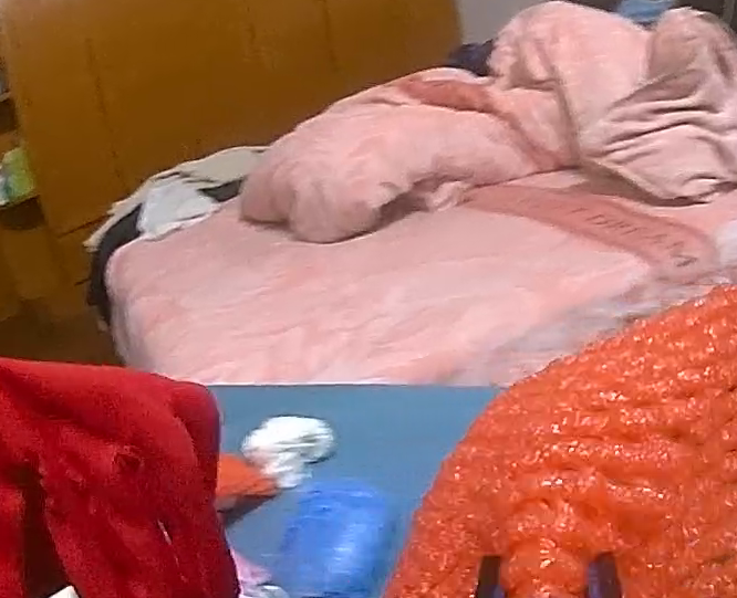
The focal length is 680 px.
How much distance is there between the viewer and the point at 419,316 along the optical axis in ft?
2.681

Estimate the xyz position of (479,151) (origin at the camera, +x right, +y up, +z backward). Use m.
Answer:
(0.200, 0.280, -1.259)

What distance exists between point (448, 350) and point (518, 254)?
253mm

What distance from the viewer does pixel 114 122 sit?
9.761 feet

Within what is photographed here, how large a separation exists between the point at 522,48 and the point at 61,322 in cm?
259.3

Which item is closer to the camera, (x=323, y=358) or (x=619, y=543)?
(x=619, y=543)

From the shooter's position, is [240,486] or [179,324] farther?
[179,324]

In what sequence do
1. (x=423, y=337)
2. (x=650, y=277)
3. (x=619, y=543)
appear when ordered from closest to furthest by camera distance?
(x=619, y=543) → (x=423, y=337) → (x=650, y=277)

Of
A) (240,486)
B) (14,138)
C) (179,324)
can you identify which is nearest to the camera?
(240,486)

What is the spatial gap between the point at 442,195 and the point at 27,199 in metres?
2.597

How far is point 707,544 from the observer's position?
9.8cm

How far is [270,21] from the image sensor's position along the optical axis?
3.181 metres

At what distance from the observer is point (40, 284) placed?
3152 millimetres

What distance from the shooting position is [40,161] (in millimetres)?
2869

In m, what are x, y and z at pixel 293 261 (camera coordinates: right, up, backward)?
(-0.125, 0.063, -1.131)

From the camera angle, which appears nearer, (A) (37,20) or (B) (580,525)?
(B) (580,525)

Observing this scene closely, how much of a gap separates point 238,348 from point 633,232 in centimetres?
57.3

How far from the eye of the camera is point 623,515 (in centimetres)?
10.2

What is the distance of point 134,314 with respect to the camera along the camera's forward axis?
118.8 centimetres

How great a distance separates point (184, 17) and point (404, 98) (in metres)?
2.001

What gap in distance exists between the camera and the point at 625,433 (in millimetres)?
111

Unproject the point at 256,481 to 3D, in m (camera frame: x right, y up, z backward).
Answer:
(-0.080, -0.120, -0.448)

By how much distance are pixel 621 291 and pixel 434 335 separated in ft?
0.852
